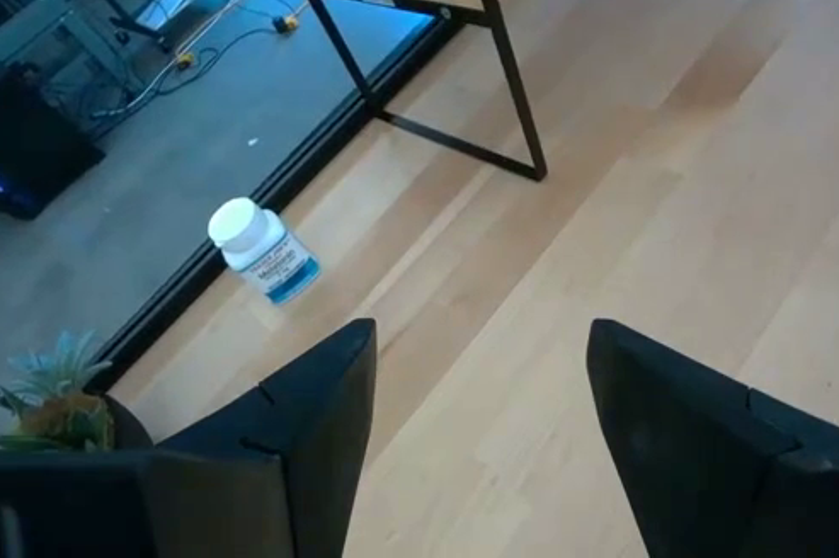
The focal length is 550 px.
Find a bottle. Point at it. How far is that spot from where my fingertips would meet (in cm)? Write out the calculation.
Where the fingertips would meet: pixel (481, 353), depth ≈ 11.0 cm
Bottle: pixel (264, 252), depth ≈ 40.7 cm
Ahead = object depth - fingertip depth = 40.7 - 11.0 = 29.7 cm
Right of the fingertips ≈ -13.3 cm
Down from the fingertips ≈ -2.2 cm
Total distance = √(ahead² + right² + down²) = √(29.7² + (-13.3)² + (-2.2)²) = 32.6 cm
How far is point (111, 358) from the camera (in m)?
0.462
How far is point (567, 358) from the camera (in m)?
0.337
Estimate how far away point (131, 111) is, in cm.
275.6
